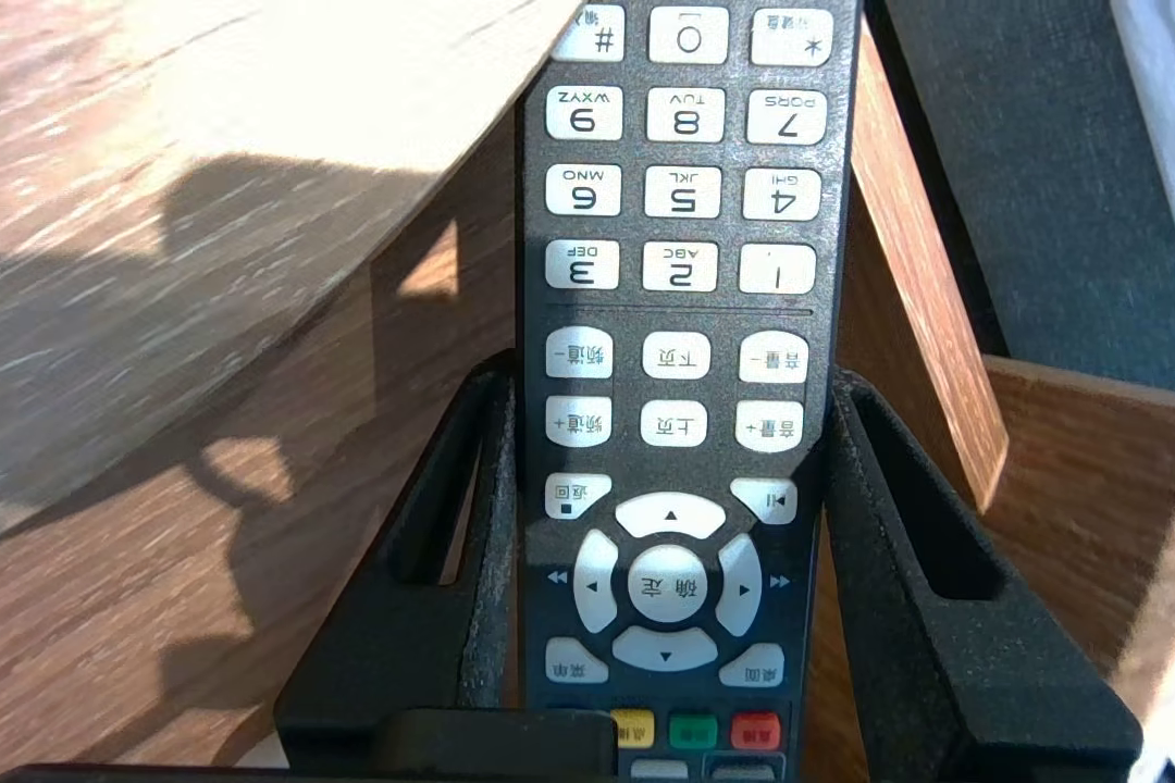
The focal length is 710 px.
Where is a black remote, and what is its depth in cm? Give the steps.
Position in the image: (677, 216)
Edges: (522, 374), (827, 395)
Size in the image = √((827 − 522)² + (395 − 374)²) = 306 px
True size ≈ 4.0 cm
Distance from the camera = focal length × true size / size in the image = 710 × 4.0 / 306 = 9.3 cm
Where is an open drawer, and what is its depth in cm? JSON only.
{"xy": [1111, 488], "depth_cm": 13.5}
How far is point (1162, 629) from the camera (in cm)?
12.3
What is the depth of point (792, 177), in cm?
8.9
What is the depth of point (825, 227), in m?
0.090
